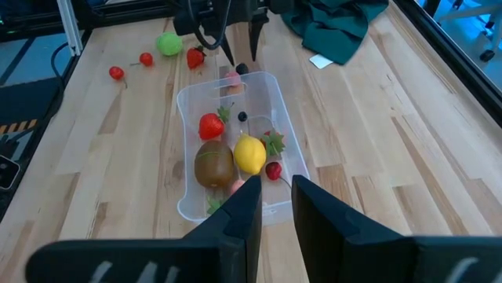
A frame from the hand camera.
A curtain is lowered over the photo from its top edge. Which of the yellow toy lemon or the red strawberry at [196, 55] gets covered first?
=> the red strawberry
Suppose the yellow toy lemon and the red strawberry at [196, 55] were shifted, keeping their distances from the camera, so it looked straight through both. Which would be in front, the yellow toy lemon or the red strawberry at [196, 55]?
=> the yellow toy lemon
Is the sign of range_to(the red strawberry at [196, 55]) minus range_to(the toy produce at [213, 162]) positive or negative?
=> positive
